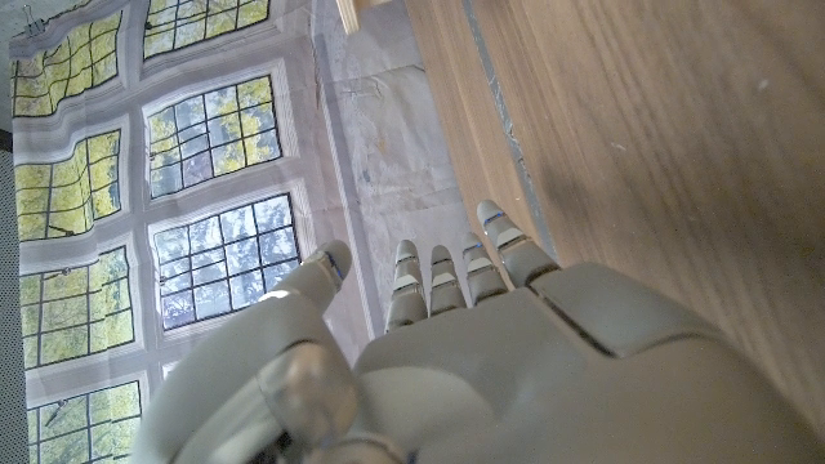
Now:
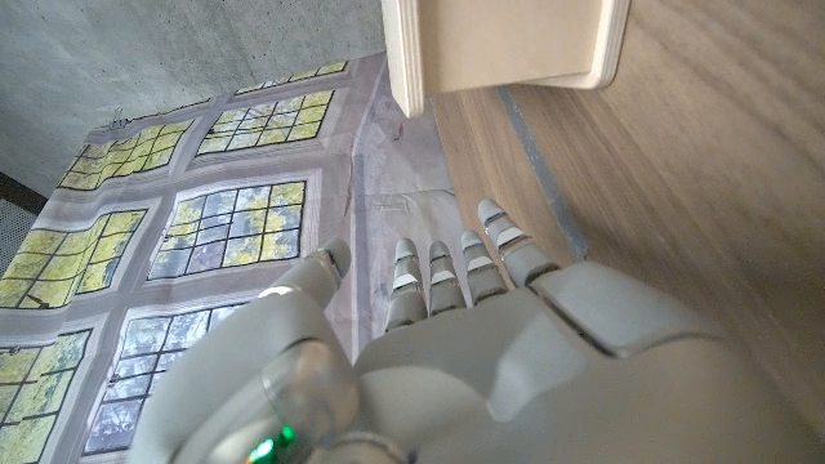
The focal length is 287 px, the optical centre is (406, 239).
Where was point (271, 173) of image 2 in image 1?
[231, 71]
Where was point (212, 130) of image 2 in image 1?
[148, 24]
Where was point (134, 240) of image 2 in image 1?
[122, 163]
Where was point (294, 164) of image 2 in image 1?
[253, 56]
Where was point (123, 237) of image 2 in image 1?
[110, 162]
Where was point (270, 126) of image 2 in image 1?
[212, 11]
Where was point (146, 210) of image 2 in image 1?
[119, 130]
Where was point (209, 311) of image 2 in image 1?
[217, 216]
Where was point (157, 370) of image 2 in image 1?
[193, 268]
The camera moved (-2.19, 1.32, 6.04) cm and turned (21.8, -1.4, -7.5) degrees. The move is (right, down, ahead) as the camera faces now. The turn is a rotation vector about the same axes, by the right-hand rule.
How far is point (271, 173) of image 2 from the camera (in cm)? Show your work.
Match in image 1: (231, 71)
Lens distortion: small, but non-square pixels can throw off triangulation
Estimated depth: about 58.9 cm
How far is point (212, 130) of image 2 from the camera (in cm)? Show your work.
Match in image 1: (148, 24)
Lens distortion: small, but non-square pixels can throw off triangulation
Estimated depth: about 69.3 cm
